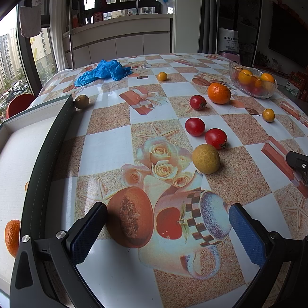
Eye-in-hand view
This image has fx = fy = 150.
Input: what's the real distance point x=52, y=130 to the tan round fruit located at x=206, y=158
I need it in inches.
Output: ~6.9 inches
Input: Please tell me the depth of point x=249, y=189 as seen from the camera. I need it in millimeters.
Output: 114 millimeters or so.
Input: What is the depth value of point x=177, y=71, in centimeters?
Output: I'd estimate 33.3 centimeters.
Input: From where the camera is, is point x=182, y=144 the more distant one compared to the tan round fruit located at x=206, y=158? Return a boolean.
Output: true
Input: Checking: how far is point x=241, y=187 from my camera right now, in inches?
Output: About 4.6 inches.
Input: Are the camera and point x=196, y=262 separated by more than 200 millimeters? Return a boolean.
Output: false
